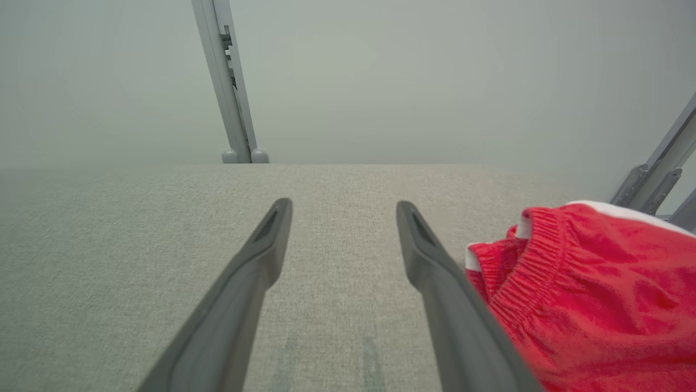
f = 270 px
Distance, the waistband near (521, 262) to the surface at (82, 279) (millimetres)? Reply in plain English. Write "skip" for anything that's not in the picture. Answer: Roughly 307 millimetres.
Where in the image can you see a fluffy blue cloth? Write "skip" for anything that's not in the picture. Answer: skip
From where this photo was taken, how far away is the surface at (419, 76) (millimetres)? Reply in plain English. Answer: Depth: 548 millimetres.
